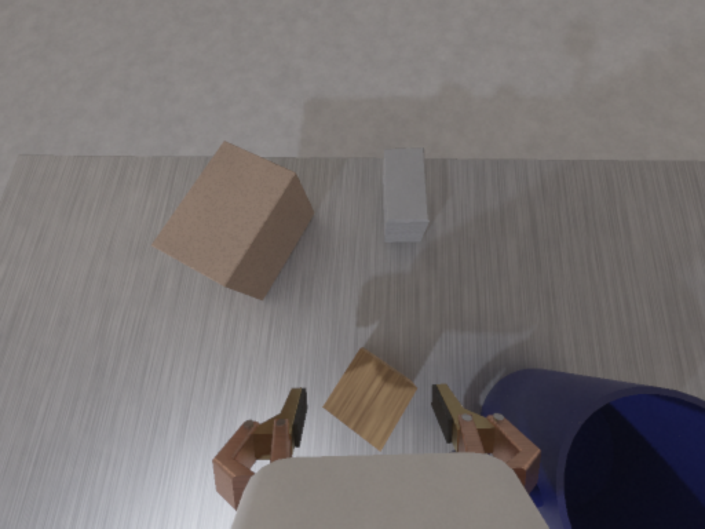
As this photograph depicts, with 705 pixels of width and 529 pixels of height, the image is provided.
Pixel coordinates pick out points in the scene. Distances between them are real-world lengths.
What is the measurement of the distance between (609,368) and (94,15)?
2.23 metres

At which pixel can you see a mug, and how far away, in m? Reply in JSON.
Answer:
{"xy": [612, 452], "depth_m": 0.201}

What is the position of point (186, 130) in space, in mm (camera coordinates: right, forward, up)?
(-668, 1194, 540)

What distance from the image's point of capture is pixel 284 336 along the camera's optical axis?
0.794ft

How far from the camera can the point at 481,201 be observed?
0.26 m

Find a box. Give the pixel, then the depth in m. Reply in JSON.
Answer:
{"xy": [238, 221], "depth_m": 0.197}

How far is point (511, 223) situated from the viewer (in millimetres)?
251

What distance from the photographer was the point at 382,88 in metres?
1.17

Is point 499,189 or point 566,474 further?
point 499,189

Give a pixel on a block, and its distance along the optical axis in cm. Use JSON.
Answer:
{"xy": [371, 398], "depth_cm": 18.5}

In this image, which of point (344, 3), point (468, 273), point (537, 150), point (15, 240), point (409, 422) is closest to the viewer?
point (409, 422)

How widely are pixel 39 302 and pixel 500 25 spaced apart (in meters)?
1.64

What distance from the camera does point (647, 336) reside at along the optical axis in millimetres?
221

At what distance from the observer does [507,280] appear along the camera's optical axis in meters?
0.24

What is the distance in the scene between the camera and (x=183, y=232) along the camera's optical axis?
0.651 feet

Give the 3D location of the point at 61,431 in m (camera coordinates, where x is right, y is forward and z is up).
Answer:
(-0.232, 0.236, -0.133)

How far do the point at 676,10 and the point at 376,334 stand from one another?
1.87 meters

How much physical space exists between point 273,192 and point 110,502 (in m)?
0.26

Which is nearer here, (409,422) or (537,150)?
(409,422)

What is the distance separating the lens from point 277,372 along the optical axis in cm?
23.5
